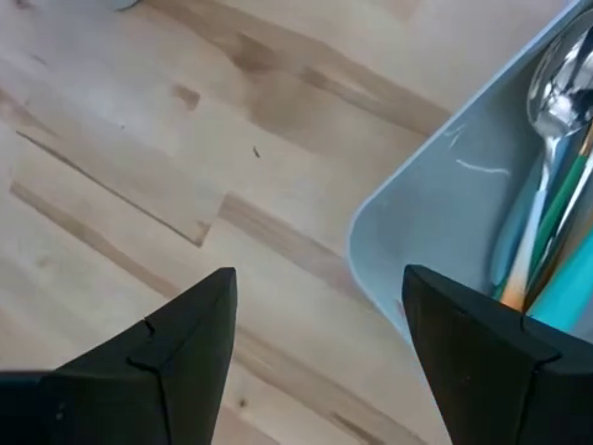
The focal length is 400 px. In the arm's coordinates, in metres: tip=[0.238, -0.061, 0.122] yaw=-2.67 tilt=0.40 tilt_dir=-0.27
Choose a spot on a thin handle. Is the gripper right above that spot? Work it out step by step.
Thin handle: pixel (560, 303)
Where the gripper would land: (376, 231)
Error right in the image ≈ 0.087 m
Error up in the image ≈ -0.025 m
Image right, in the arm's axes = (cos(yaw), sin(yaw)) = (cos(-2.67), sin(-2.67)) = (-0.891, -0.454)
Image up, in the arm's axes = (-sin(yaw), cos(yaw)) = (0.454, -0.891)
Move = error right · image right + error up · image up = 0.087 · (-0.891, -0.454) + (-0.025) · (0.454, -0.891) = (-0.089, -0.017) m
New position = tip + move = (0.238, -0.061) + (-0.089, -0.017) = (0.149, -0.078) m
Length of the move = √((-0.089)² + (-0.017)²) = 0.091 m
Lined up (within 0.02 m)? 0.091 ≥ 0.02, so no
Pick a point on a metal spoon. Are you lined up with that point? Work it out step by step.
Metal spoon: pixel (580, 72)
Where the gripper would land: (376, 231)
Error right in the image ≈ 0.089 m
Error up in the image ≈ 0.077 m
Image right, in the arm's axes = (cos(yaw), sin(yaw)) = (cos(-2.67), sin(-2.67)) = (-0.891, -0.454)
Image up, in the arm's axes = (-sin(yaw), cos(yaw)) = (0.454, -0.891)
Move = error right · image right + error up · image up = 0.089 · (-0.891, -0.454) + 0.077 · (0.454, -0.891) = (-0.044, -0.109) m
New position = tip + move = (0.238, -0.061) + (-0.044, -0.109) = (0.194, -0.170) m
Length of the move = √((-0.044)² + (-0.109)²) = 0.118 m
Lined up (within 0.02 m)? 0.118 ≥ 0.02, so no
